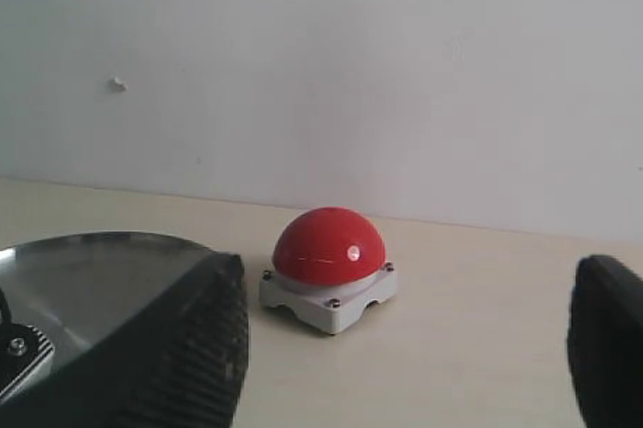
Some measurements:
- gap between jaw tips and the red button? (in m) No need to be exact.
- 0.42 metres
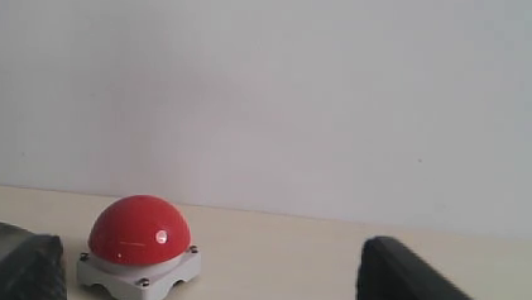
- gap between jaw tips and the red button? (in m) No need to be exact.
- 0.42 metres
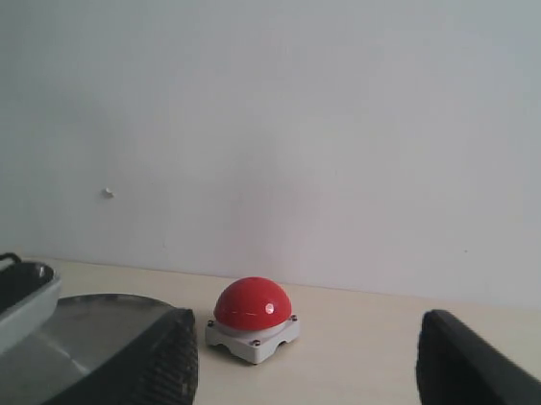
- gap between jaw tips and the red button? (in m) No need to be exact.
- 0.42 metres
